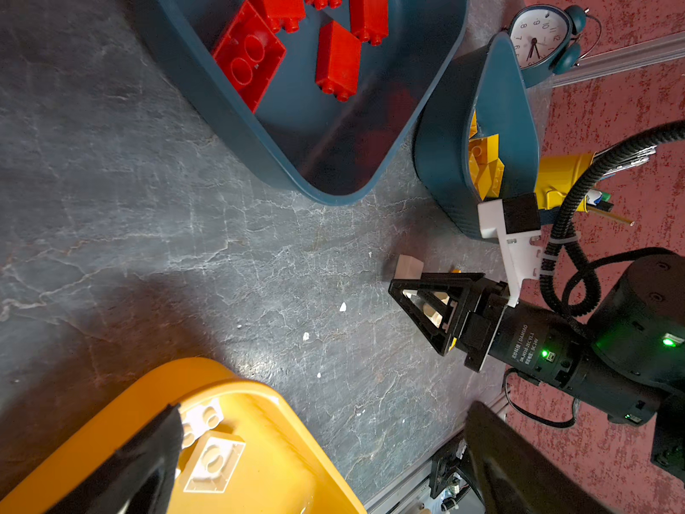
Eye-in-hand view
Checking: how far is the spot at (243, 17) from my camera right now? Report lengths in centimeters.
roughly 16 centimeters
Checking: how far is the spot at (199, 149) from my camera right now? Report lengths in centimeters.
roughly 17 centimeters
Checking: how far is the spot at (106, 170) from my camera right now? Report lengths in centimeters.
roughly 14 centimeters
